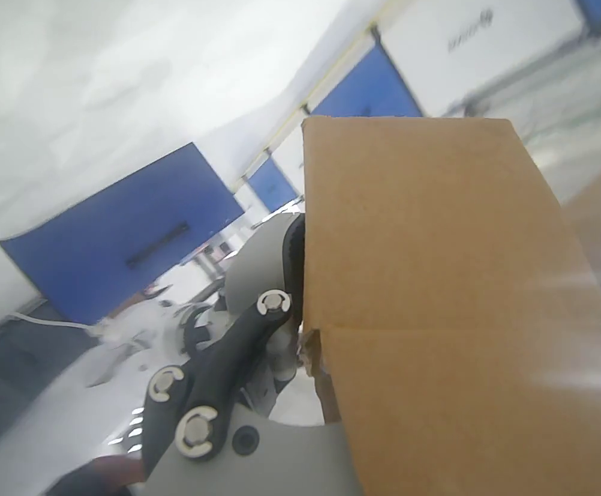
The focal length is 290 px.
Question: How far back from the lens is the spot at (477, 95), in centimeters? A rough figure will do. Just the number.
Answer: 248

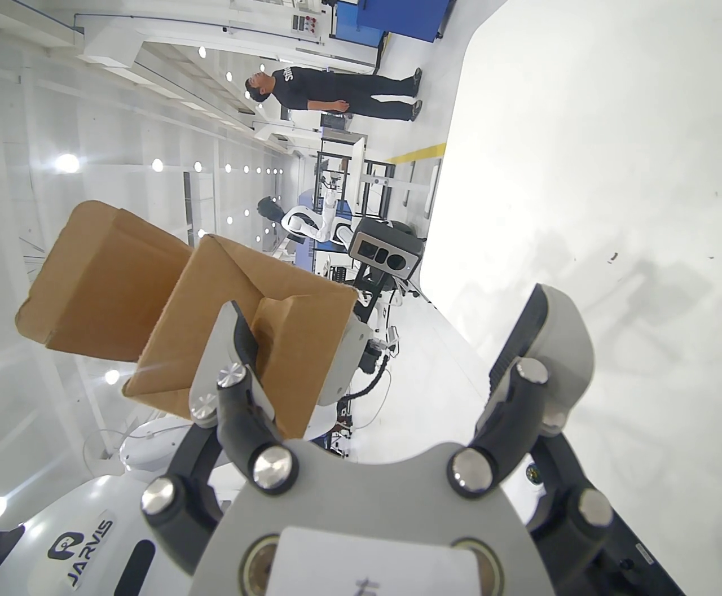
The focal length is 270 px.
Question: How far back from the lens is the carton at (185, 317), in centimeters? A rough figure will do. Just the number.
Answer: 13

